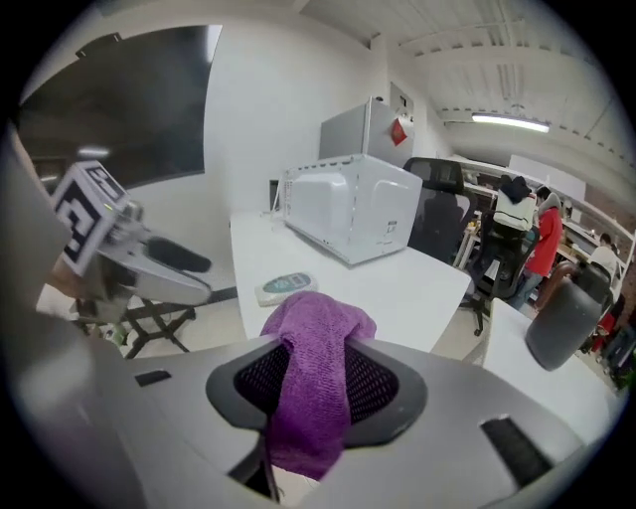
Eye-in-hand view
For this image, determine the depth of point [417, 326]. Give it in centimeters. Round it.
approximately 22 cm
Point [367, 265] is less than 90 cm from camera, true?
yes
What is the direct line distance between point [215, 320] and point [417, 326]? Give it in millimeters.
approximately 1385 mm
